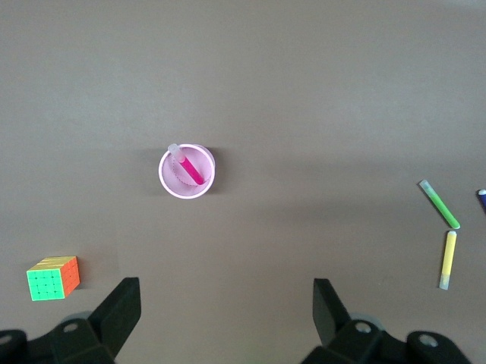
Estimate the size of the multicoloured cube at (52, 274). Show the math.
Real size ≈ 8.4 cm
Opposite edges: (50, 257), (55, 299)
Size in the image = √((55 - 50)² + (299 - 257)²) = 42 px
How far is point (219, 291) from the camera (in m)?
0.622
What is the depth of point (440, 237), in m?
0.630
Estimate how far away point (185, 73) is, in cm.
54.3
